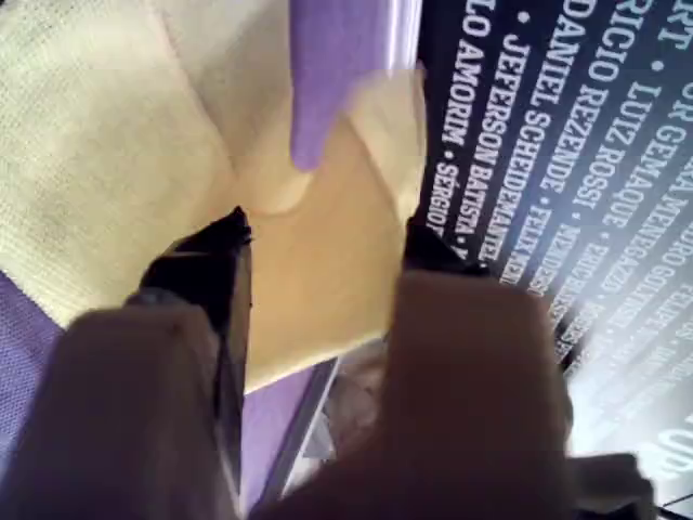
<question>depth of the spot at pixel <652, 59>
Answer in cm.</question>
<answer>53.0 centimetres.</answer>
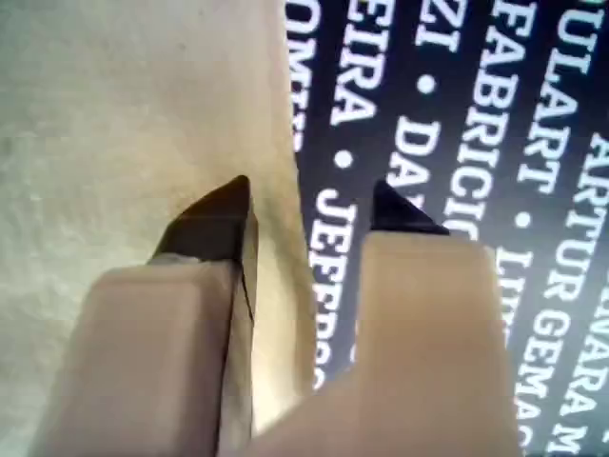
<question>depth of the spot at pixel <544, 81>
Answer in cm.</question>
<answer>31.2 centimetres.</answer>
